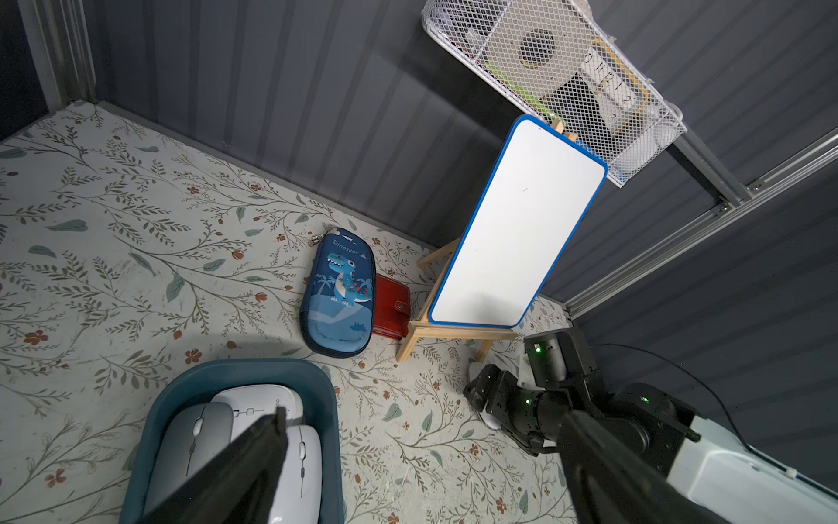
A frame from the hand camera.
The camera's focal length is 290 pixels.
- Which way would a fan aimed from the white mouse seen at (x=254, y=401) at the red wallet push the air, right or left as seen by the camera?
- Right
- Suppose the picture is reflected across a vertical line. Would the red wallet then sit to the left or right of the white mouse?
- Left
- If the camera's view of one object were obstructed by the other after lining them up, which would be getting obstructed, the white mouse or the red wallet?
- The red wallet
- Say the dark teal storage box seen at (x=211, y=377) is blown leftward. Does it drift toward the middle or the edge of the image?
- The edge
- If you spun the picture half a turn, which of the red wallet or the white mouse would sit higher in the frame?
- The white mouse
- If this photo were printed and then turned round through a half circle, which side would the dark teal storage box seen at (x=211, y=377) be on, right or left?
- Right
